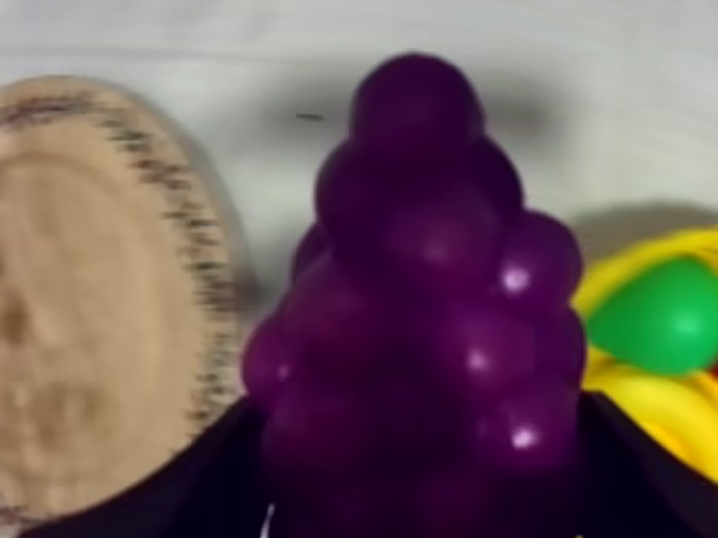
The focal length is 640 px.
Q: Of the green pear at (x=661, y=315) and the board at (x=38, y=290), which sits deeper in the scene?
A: The board
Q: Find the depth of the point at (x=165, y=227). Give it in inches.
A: 14.0 in
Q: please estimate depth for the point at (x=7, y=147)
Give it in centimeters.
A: 36.9 cm
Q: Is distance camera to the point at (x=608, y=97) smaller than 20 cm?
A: No
